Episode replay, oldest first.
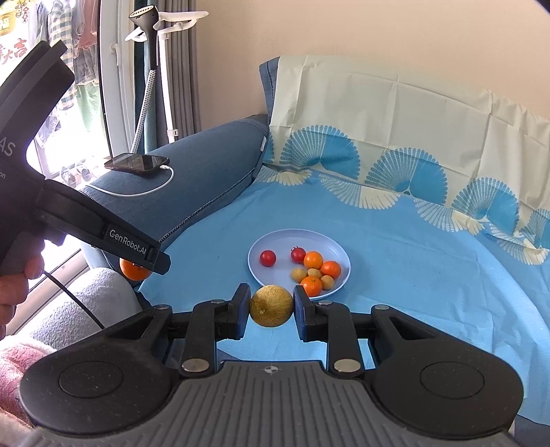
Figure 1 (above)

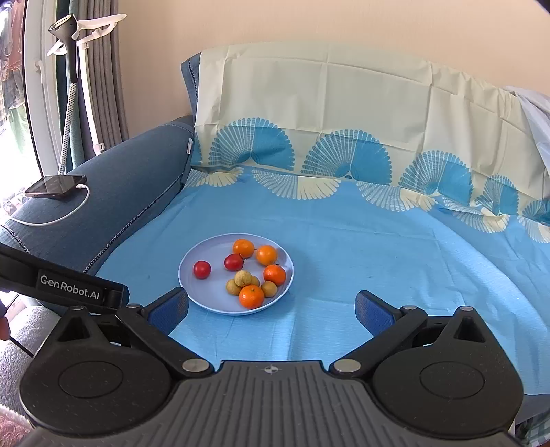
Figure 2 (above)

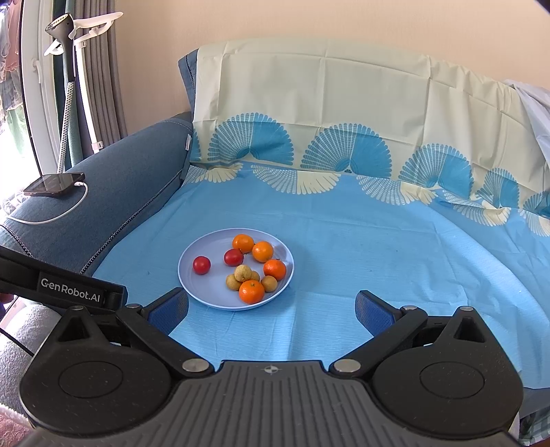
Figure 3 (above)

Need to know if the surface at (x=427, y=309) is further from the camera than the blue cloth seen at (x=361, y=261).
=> no
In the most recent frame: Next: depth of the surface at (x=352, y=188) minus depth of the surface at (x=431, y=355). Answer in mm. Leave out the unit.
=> 617
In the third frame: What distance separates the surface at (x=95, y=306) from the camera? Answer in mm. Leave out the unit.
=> 122
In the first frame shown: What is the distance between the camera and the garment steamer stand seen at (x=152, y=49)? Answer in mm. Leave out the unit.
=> 675
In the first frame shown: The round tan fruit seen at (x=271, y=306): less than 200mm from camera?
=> yes
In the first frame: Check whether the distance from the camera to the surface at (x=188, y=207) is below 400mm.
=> no
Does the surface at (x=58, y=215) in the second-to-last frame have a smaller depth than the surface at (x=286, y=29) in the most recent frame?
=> yes
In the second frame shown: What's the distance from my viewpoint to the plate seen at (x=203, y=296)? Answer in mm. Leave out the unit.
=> 396
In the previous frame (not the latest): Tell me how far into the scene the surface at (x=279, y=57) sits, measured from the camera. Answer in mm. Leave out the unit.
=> 620
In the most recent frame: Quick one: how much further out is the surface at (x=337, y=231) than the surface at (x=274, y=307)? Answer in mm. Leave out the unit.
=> 159
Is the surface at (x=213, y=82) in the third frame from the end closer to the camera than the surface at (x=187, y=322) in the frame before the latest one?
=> no
